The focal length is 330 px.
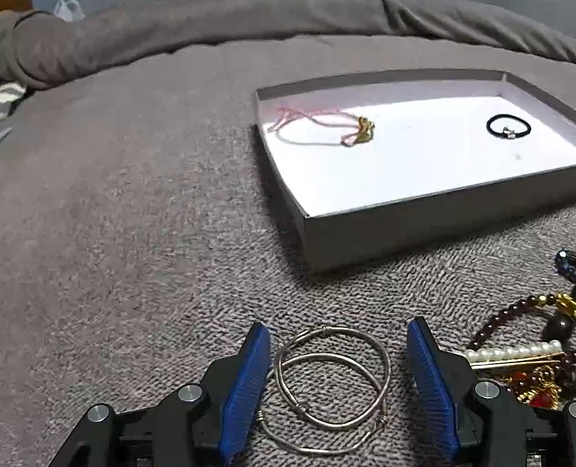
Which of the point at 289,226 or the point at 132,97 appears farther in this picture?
the point at 132,97

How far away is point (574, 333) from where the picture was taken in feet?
0.349

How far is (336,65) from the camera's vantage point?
1.355 ft

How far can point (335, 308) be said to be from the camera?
141 millimetres

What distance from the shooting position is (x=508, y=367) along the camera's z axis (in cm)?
9.8

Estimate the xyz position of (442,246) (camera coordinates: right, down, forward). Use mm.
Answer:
(80, 6, 158)

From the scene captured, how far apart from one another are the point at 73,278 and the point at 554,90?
0.644 m

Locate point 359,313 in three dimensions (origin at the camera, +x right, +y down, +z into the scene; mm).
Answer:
(30, 35, 137)

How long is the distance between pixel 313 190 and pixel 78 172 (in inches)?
9.03

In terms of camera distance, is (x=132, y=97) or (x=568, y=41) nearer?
(x=132, y=97)

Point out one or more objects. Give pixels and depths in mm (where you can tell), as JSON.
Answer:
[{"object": "thin silver wire bangles", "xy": [332, 386]}, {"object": "grey woven blanket", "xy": [127, 269], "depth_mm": 173}]

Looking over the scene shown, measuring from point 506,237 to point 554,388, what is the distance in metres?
0.098

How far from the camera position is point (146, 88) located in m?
0.428

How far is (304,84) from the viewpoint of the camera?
27.4cm

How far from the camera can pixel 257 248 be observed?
0.174m

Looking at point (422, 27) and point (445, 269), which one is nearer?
point (445, 269)

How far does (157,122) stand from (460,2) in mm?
742

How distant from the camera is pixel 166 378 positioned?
122mm
